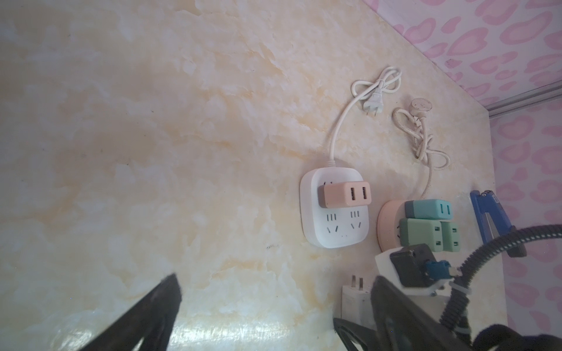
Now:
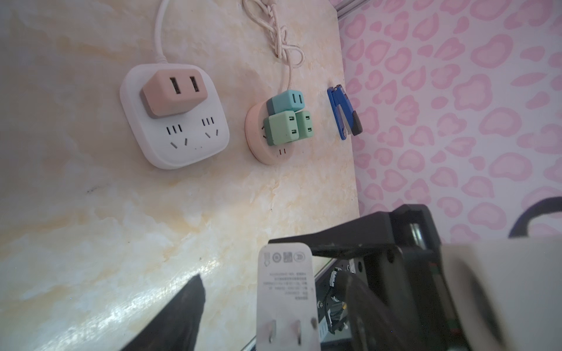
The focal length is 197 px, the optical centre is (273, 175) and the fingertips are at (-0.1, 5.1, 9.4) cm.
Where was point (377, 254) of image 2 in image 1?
out of view
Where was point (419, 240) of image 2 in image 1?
out of view
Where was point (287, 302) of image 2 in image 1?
out of view
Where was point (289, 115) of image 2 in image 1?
[434, 225]
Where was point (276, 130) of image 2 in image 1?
[415, 234]
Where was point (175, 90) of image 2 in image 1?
[351, 196]
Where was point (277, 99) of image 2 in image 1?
[419, 204]
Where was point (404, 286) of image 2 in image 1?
out of view
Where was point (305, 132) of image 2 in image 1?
[450, 245]
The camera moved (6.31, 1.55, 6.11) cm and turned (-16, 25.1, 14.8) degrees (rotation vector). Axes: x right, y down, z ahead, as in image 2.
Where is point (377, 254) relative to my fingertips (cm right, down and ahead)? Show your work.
In image 1: out of view, so can't triangulate
Depth ≈ 12.6 cm
Right of the camera ≈ 6.7 cm
Down from the camera ≈ 4.7 cm
From the fingertips = (right, down, depth) - fingertips = (6.7, 4.7, 12.6) - (-0.1, 5.1, 9.4) = (6.8, -0.4, 3.2) cm
Is that point where the fingertips would close? no
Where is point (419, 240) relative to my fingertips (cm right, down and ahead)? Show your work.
In image 1: out of view, so can't triangulate
Depth ≈ 12.0 cm
Right of the camera ≈ 8.9 cm
Down from the camera ≈ 3.7 cm
From the fingertips = (right, down, depth) - fingertips = (8.9, 3.7, 12.0) - (-0.1, 5.1, 9.4) = (9.0, -1.4, 2.6) cm
Is that point where the fingertips would close? no
